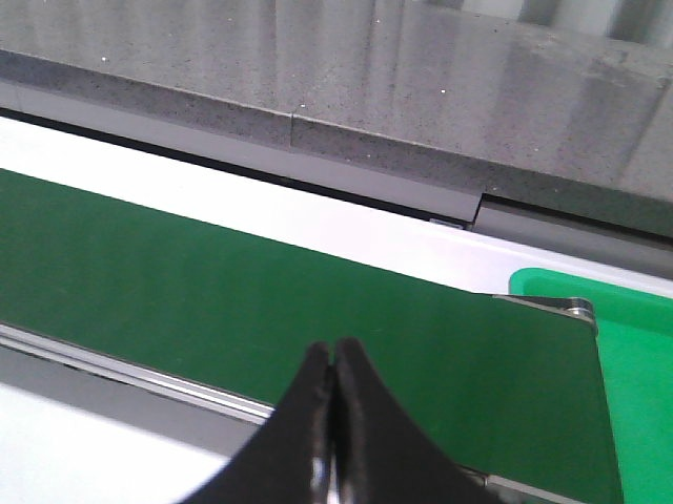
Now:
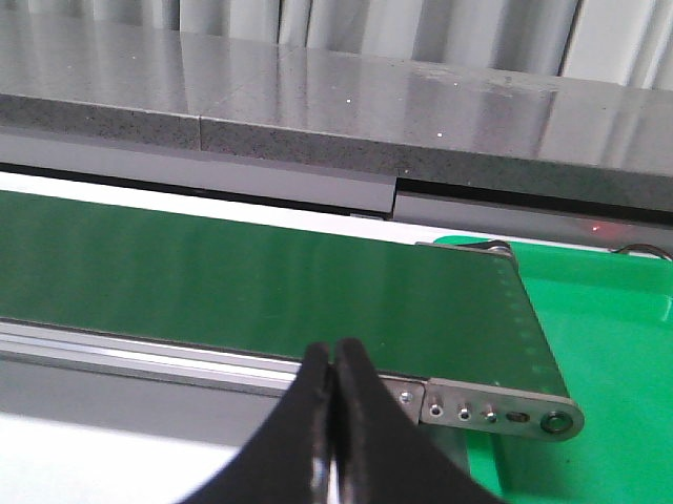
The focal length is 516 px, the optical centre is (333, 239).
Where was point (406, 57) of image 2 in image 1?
[512, 15]
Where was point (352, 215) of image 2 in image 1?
[432, 221]
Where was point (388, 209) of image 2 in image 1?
[470, 218]
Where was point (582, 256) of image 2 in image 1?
[668, 307]
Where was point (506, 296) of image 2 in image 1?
[579, 376]
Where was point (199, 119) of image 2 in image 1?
[291, 117]
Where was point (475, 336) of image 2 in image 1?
[541, 426]
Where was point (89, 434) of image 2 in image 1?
[185, 453]
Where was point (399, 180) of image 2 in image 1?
[484, 195]
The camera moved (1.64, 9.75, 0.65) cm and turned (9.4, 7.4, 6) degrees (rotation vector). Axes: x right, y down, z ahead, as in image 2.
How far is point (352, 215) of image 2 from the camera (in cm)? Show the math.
Same point in image 1: (432, 221)
Lens distortion: small
Corrected for the turn = (432, 221) rotated by (-9.4, -7.4, -6) degrees = (367, 299)
Shift in y = 299 − 215 = 84 px
Pixels from centre = 299 − 239 = 60 px
Depth = (focal length × move down − pixels from centre × move ahead) ÷ shift = (516 × 9.75 − 60 × 0.65) ÷ 84 = (5031 − 39) ÷ 84 = 4992 ÷ 84 = 59.4 cm
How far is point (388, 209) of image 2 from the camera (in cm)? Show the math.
Same point in image 1: (470, 218)
Lens distortion: small
Corrected for the turn = (470, 218) rotated by (-9.4, -7.4, -6) degrees = (403, 292)
Shift in y = 292 − 209 = 83 px
Pixels from centre = 292 − 239 = 53 px
Depth = (focal length × move down − pixels from centre × move ahead) ÷ shift = (516 × 9.75 − 53 × 0.65) ÷ 83 = (5031 − 34.45) ÷ 83 = 4996.55 ÷ 83 = 60.2 cm
